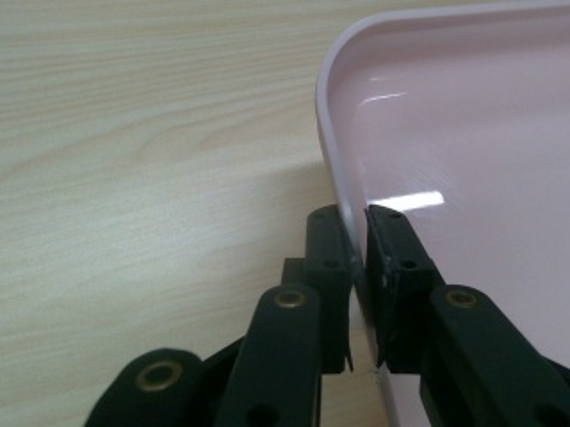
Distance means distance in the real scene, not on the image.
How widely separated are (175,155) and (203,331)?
3.62 inches

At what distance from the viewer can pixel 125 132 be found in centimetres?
20.5

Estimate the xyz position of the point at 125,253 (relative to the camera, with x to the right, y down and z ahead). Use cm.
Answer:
(-7.9, 2.0, 20.0)

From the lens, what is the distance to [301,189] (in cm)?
21.1

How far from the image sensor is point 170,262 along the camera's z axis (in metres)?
0.20

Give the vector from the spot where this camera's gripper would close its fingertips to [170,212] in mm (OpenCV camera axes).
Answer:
(-78, -8, 91)

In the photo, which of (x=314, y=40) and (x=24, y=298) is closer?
(x=24, y=298)

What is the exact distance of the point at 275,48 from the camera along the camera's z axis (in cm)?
21.7

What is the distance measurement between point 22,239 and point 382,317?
18.7 cm

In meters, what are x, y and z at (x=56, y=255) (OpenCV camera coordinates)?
(-0.111, 0.020, 0.197)

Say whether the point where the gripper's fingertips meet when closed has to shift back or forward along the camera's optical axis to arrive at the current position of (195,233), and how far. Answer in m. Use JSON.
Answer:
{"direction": "forward", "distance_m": 0.091}

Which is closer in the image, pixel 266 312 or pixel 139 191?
pixel 266 312

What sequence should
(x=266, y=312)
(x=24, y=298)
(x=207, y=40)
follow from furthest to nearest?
(x=207, y=40) → (x=24, y=298) → (x=266, y=312)

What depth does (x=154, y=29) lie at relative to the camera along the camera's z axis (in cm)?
21.1

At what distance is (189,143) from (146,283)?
75 millimetres

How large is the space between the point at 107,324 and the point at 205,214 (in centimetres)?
7.1

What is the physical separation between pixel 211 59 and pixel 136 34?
4.0 cm

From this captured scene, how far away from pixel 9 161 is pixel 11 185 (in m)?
0.01

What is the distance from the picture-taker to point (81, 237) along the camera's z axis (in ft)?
0.65

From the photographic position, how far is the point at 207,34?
0.702 feet

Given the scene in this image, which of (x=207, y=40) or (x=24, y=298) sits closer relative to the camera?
(x=24, y=298)

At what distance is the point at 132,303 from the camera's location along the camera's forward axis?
0.649 ft

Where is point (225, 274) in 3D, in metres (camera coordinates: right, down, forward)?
(-0.030, 0.032, 0.203)

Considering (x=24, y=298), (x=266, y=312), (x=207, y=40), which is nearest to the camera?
(x=266, y=312)

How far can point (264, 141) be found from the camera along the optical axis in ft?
0.69

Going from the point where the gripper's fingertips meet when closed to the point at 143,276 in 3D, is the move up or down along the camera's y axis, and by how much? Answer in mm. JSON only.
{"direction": "down", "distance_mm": 24}

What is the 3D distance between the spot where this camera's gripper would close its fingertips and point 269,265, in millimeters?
99
